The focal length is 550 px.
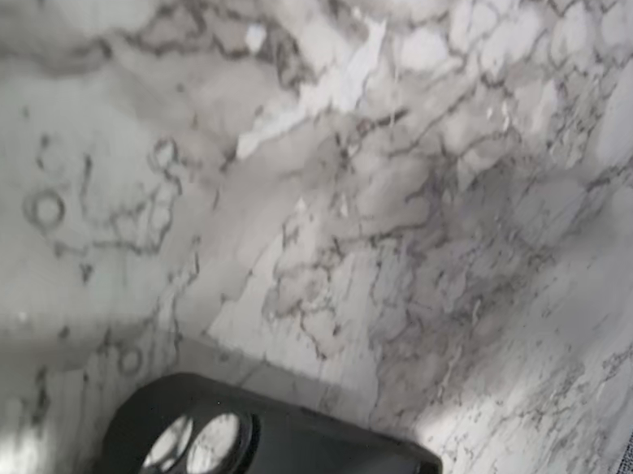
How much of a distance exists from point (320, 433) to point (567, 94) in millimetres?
152

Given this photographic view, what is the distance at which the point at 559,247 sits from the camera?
267 mm

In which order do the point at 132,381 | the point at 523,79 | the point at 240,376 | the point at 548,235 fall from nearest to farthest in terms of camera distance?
the point at 132,381 < the point at 240,376 < the point at 523,79 < the point at 548,235

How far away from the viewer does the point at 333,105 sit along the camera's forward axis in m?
0.12

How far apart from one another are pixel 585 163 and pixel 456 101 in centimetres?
12.3

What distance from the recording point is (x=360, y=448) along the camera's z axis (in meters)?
0.16

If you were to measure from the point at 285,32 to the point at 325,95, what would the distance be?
1.7 cm

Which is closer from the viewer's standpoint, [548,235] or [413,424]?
[413,424]

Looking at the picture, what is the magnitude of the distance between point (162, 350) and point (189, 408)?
0.038 feet

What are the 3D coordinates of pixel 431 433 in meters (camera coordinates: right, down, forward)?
(0.041, 0.069, 0.208)

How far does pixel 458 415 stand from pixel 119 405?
16.4 cm

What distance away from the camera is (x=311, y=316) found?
0.13 metres

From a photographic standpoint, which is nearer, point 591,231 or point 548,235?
point 548,235

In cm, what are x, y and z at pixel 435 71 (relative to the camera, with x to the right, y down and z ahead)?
(2.8, -3.7, 15.3)

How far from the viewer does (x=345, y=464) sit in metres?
0.16

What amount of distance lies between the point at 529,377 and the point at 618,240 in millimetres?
101

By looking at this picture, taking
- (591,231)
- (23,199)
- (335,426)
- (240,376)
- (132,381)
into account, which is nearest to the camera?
(23,199)

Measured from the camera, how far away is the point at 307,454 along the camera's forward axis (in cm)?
14.1

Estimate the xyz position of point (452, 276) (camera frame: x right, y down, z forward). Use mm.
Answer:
(42, 13, 190)

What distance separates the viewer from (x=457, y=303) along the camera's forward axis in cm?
19.8

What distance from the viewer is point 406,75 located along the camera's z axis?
0.14 m

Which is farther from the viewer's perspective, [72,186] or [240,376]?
[240,376]

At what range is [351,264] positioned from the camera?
0.14m
